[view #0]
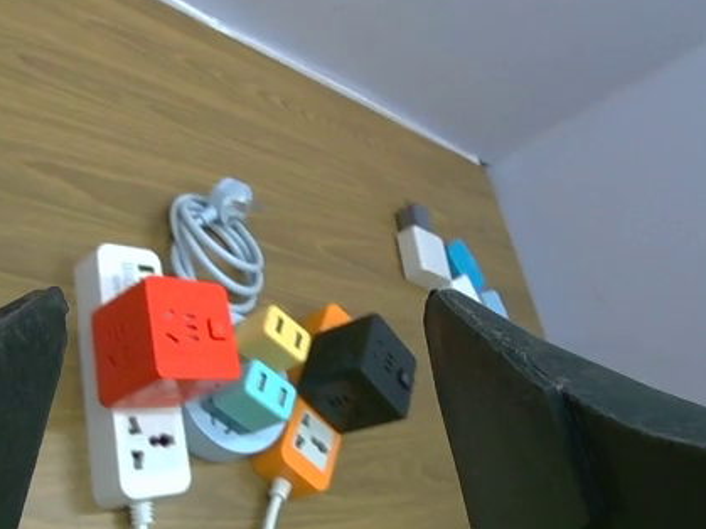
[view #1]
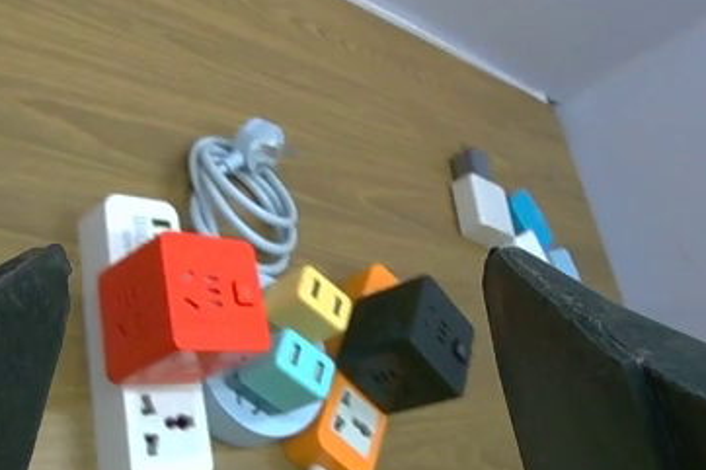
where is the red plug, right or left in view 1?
left

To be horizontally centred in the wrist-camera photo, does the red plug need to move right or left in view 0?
right

